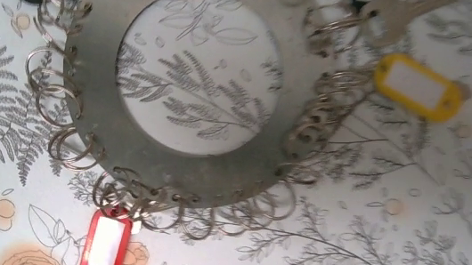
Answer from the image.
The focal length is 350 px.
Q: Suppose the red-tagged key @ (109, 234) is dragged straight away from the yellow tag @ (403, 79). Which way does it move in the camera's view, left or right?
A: left
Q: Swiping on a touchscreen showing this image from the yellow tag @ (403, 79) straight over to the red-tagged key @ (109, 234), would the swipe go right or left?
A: left
